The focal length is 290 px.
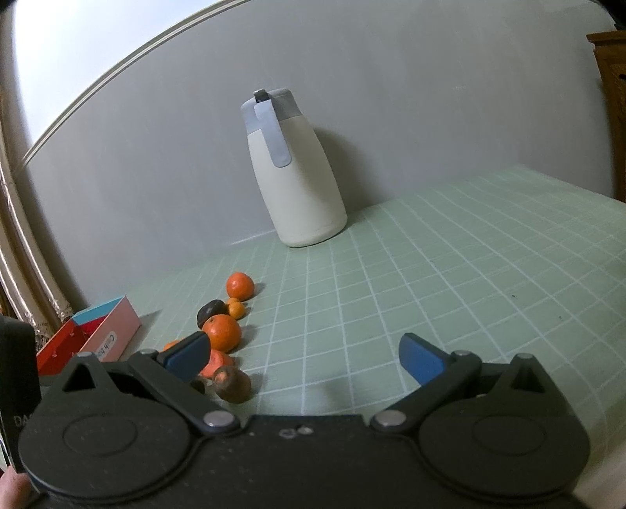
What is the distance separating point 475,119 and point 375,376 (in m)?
0.593

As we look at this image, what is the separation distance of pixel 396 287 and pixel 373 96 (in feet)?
1.383

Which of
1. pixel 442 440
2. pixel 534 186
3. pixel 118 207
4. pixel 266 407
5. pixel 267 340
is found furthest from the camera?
pixel 118 207

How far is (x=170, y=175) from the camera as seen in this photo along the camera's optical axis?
0.595 m

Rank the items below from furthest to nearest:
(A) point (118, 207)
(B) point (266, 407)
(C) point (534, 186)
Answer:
(A) point (118, 207), (C) point (534, 186), (B) point (266, 407)

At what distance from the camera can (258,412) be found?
20.8 centimetres

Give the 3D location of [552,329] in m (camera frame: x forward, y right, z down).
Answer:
(0.158, 0.187, 0.048)

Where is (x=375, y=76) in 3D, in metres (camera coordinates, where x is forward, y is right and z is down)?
(0.487, 0.140, -0.383)

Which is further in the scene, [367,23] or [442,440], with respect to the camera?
[367,23]

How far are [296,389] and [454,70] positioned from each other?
0.657 metres

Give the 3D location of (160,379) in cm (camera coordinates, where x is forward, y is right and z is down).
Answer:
(7.1, -4.2, 3.2)

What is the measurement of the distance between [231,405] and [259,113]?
0.379m

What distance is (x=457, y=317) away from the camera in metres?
0.222

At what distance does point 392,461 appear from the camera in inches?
1.72

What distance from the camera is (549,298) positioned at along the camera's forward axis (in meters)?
0.184

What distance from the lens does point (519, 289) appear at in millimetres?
212

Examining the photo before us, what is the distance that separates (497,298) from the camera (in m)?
0.217

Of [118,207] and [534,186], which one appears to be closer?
[534,186]

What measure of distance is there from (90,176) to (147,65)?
1.086 feet

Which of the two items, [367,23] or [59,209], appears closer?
[367,23]

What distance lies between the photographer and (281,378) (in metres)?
0.237

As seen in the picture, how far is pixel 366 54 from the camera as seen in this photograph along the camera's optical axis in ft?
1.535

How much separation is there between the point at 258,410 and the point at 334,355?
0.261ft
